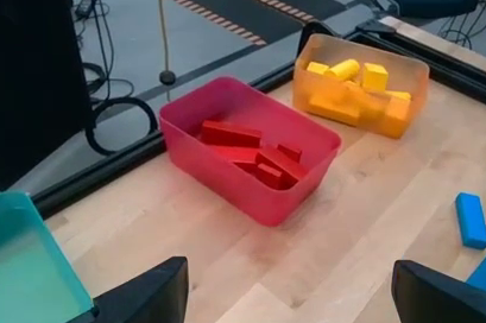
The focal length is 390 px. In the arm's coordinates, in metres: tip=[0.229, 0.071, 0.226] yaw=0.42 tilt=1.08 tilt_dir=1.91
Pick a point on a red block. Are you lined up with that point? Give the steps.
Red block: at (221, 133)
Going straight down, the gripper lands: below the picture
Offset right in the picture ≈ -0.023 m
Offset up in the picture ≈ 0.343 m
Picture right, in the arm's axes = (cos(yaw), sin(yaw)) = (cos(0.42), sin(0.42)) = (0.913, 0.408)
Picture up, in the arm's axes = (-sin(yaw), cos(yaw)) = (-0.408, 0.913)
Move = offset right · picture right + offset up · picture up = -0.023 · (0.913, 0.408) + 0.343 · (-0.408, 0.913) = (-0.161, 0.304) m
Goal = tip + move = (0.229, 0.071) + (-0.161, 0.304) = (0.068, 0.375) m
Distance to move = √((-0.161)² + 0.304²) = 0.344 m
Lined up (within 0.02 m)? 0.344 ≥ 0.02, so no
